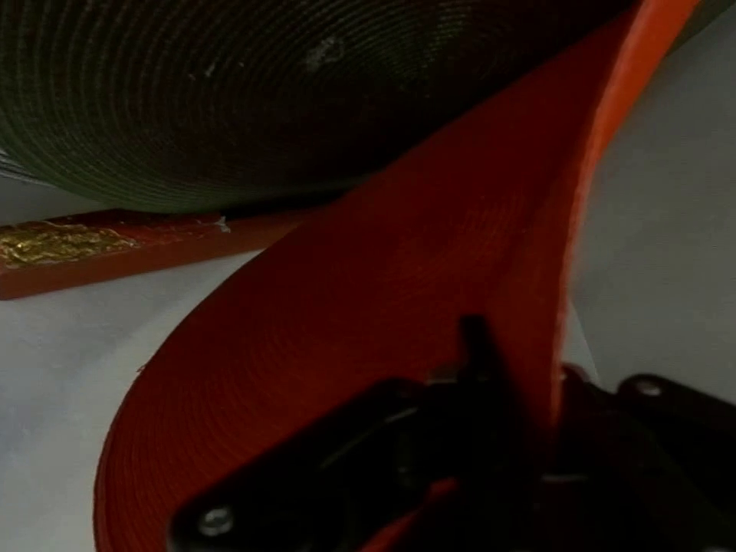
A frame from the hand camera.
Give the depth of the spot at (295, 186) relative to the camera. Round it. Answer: 40 cm
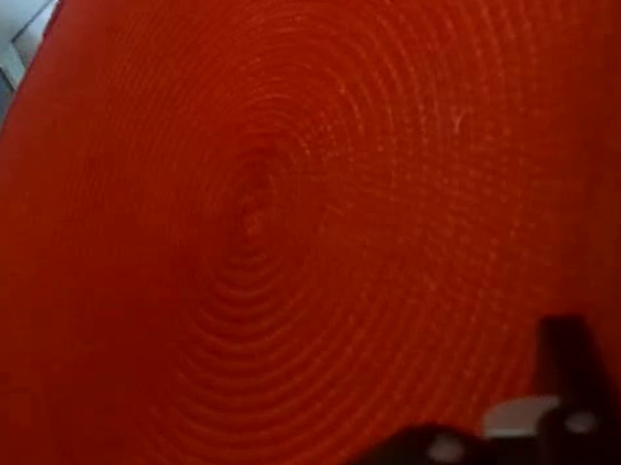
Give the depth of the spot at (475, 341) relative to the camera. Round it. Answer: 17 cm
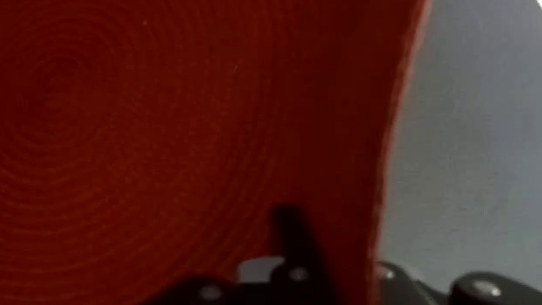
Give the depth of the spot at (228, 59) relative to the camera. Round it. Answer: 19 cm
